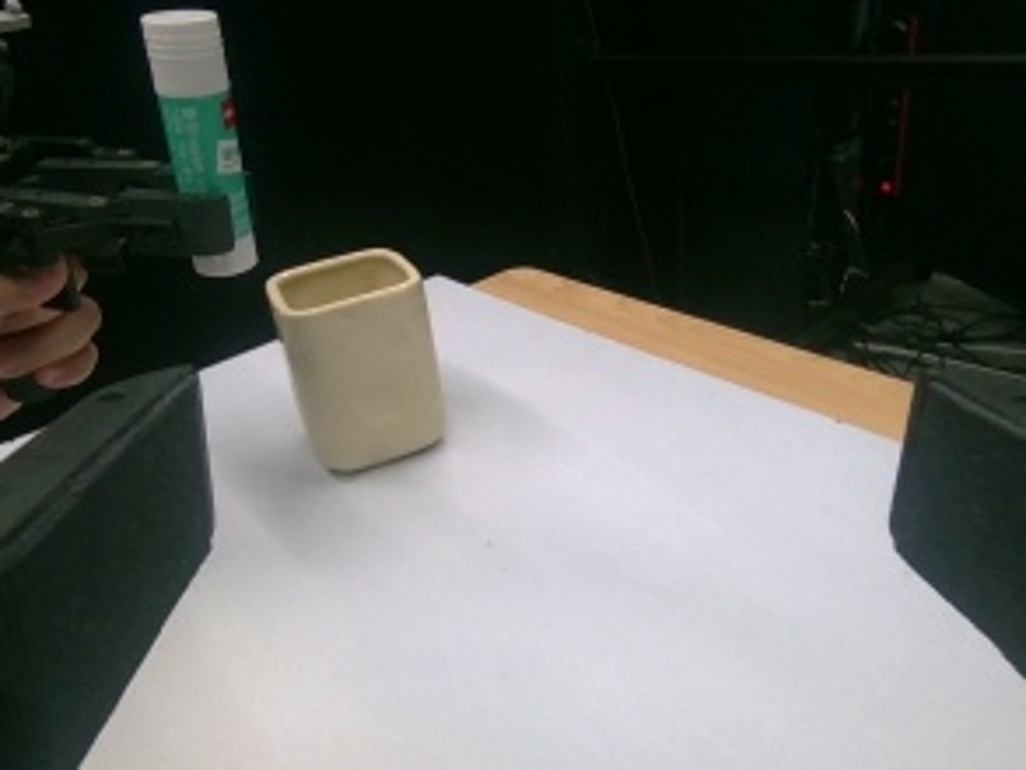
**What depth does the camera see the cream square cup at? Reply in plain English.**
It's 418 mm away.

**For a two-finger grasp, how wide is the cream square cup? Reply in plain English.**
Around 82 mm across.

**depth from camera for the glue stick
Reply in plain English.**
Around 274 mm.

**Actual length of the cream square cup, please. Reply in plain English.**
That's around 132 mm.

